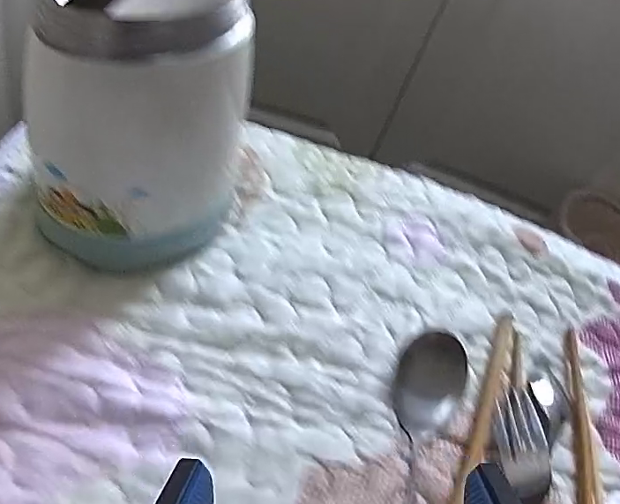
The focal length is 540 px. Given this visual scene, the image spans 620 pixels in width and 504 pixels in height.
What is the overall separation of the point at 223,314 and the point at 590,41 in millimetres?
748

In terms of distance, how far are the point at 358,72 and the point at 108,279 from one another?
715 mm

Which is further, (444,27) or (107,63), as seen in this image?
(444,27)

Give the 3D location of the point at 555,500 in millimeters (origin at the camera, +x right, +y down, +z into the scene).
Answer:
(121, 118, 226)

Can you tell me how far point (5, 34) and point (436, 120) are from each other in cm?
67.7

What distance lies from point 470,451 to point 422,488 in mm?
30

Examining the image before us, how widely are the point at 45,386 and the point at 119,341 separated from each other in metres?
0.039

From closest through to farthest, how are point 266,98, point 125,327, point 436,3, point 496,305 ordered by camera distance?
point 125,327 → point 496,305 → point 436,3 → point 266,98

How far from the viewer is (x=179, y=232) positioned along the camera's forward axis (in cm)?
24.6

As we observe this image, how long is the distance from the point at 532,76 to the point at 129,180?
76.2cm

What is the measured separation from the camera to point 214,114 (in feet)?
0.689

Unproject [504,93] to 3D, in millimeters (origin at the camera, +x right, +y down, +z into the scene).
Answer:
(309, -268, 826)

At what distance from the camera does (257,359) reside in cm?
23.6

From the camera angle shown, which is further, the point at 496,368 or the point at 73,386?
the point at 496,368

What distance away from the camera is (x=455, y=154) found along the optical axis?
0.943 meters

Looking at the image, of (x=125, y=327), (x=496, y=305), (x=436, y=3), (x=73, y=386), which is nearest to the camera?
(x=73, y=386)

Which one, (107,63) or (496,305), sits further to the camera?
(496,305)

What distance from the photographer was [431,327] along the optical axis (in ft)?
0.882

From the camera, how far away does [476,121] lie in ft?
2.888

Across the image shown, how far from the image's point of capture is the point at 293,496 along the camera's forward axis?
0.201 m

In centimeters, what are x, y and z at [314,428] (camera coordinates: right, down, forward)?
(0.2, 7.4, 22.2)

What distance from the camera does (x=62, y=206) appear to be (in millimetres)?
222

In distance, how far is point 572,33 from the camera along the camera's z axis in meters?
0.713
